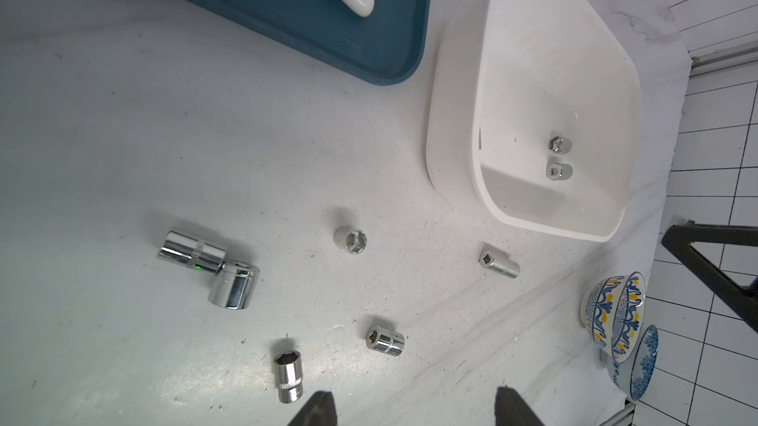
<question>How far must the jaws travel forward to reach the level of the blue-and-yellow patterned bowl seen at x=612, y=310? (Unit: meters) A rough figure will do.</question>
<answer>0.22m</answer>
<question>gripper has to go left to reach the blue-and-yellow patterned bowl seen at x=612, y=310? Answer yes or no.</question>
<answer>No</answer>
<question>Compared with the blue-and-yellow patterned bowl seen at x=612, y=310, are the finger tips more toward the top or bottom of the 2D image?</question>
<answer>Bottom</answer>
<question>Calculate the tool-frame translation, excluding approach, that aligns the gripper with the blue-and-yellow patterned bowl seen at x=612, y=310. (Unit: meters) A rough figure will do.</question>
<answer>Right 0.27m / down 0.15m</answer>
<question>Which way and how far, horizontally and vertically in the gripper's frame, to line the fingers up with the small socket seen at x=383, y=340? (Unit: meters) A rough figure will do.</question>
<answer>Left 0.01m / down 0.07m</answer>
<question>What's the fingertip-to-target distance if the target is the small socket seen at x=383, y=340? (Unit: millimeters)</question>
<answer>115mm</answer>
